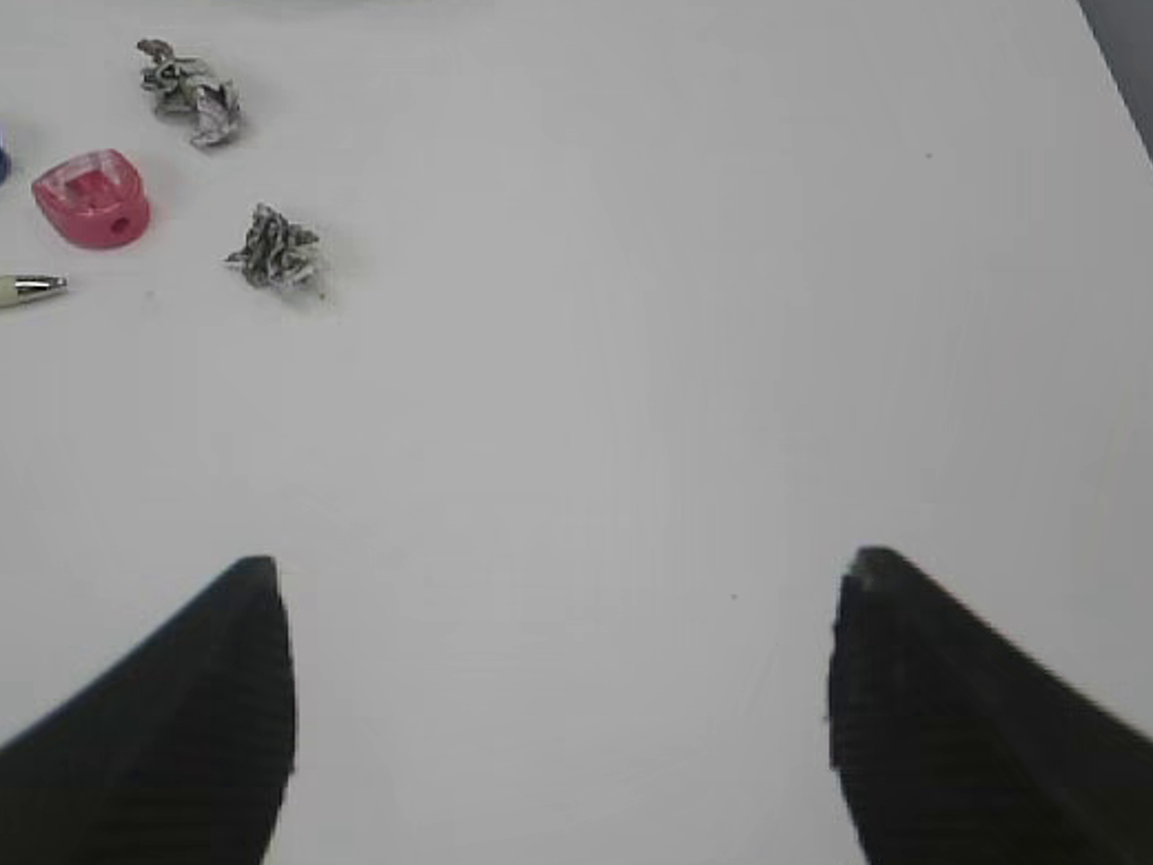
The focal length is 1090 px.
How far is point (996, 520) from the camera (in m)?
0.400
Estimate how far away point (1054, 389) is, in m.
0.440
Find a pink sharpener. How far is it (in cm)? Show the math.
Position in the image: (89, 196)
Edge pixels: (53, 224), (140, 181)
Size in the image = sqrt((140 - 53)**2 + (224 - 181)**2) = 97 px
Actual size ~ 3.7 cm
Distance from the camera = focal length * actual size / size in the image = 1090 * 3.7 / 97 = 41.6 cm
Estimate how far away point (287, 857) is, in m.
0.308
